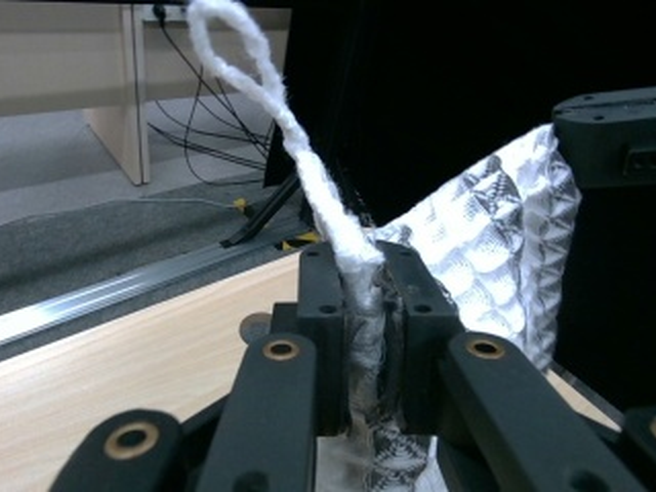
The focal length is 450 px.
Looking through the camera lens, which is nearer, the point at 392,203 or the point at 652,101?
the point at 652,101

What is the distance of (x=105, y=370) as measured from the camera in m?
0.393

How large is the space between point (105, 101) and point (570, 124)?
1532 mm

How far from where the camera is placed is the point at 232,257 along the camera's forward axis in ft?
4.714

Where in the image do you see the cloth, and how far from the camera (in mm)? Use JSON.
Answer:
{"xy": [488, 234], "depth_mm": 140}

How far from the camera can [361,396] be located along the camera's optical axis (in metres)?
0.087

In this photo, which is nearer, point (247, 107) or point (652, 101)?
point (652, 101)

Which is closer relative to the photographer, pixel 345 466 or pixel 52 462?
pixel 345 466

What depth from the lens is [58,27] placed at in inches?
46.59

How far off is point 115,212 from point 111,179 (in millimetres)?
202

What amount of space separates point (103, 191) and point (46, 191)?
0.587ft

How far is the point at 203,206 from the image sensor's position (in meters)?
1.605

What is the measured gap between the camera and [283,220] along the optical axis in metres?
1.627

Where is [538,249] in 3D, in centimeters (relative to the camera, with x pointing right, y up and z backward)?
(6.8, -0.1, -14.5)

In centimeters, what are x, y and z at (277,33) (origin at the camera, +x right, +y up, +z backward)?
(-16.7, 70.3, -146.6)

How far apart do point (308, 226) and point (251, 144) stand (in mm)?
611

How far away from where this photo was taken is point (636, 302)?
84.9 centimetres

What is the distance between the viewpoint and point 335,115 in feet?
4.354
